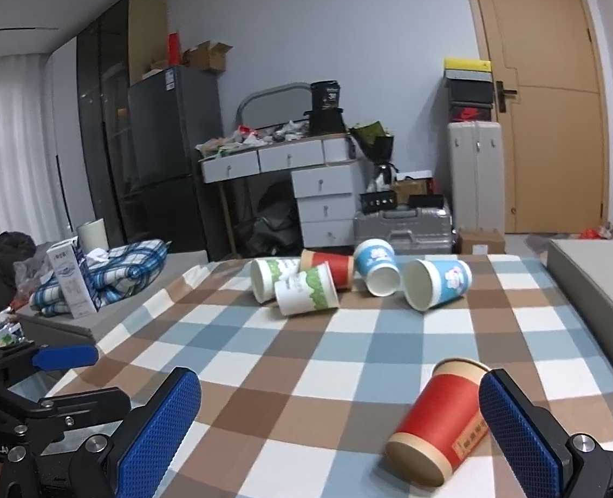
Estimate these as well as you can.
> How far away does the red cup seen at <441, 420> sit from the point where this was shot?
17.9 cm.
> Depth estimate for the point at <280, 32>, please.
196.3 cm.
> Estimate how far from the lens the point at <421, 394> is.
21.1 cm.
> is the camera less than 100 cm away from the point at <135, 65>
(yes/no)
No.
